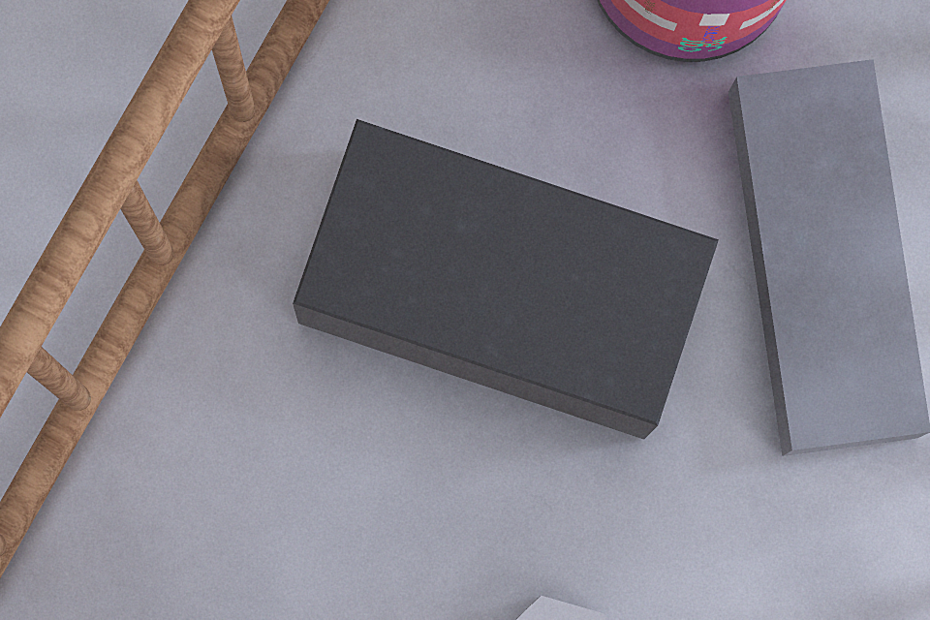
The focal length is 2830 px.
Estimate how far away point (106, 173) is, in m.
0.678
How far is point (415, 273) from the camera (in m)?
0.781
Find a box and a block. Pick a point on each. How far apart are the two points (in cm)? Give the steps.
Box: at (504, 280), depth ~ 78.1 cm
Block: at (828, 258), depth ~ 80.9 cm
Difference across the image ~ 9.4 cm
Depth difference = 80.9 - 78.1 = 2.8 cm
Straight-line distance = sqrt(difference across the image**2 + depth difference**2) = sqrt(9.4**2 + 2.8**2) = 9.8 cm
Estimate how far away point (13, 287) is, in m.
0.825
